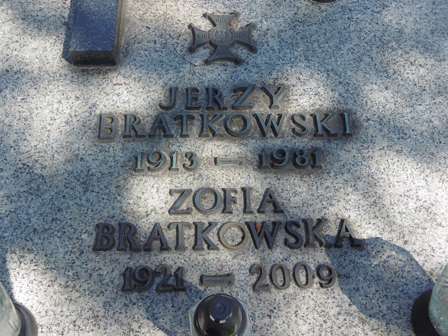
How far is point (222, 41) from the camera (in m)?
1.096
